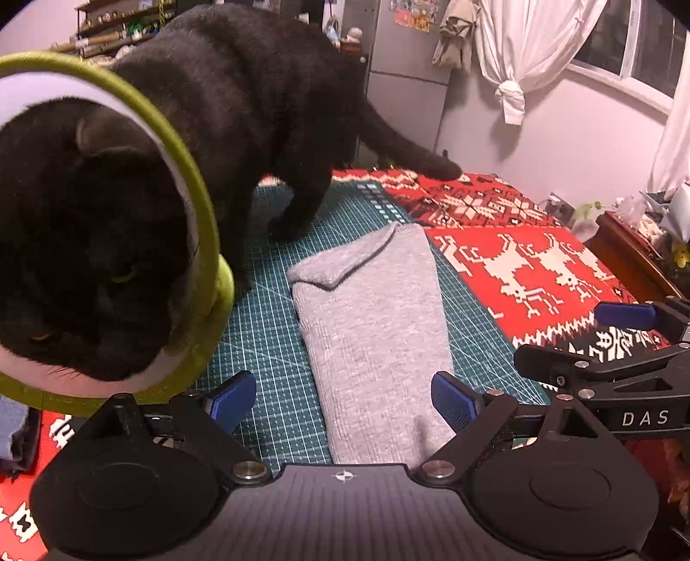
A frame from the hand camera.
1. Say the depth of the point at (x=261, y=410). Use cm. Return JSON.
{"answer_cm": 21.4}
2. Say the depth of the point at (x=597, y=139). Use cm. Return JSON.
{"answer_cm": 86.5}
3. Say the depth of the point at (x=237, y=319). Use cm. Return JSON.
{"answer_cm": 27.2}
4. Say the depth of the point at (x=487, y=409). Use cm. Return JSON.
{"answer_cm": 8.6}
5. Say the depth of the point at (x=503, y=151). Use cm. Return JSON.
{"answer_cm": 137.5}
6. Say the depth of the point at (x=483, y=442). Use cm. Return JSON.
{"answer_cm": 6.9}
7. Estimate the real-world distance between the point at (x=597, y=139) and the point at (x=237, y=319). Use cm. Return JSON.
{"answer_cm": 141.8}
8. Distance, the point at (x=261, y=410) to the point at (x=483, y=442) in cm? Return JSON.
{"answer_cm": 17.9}
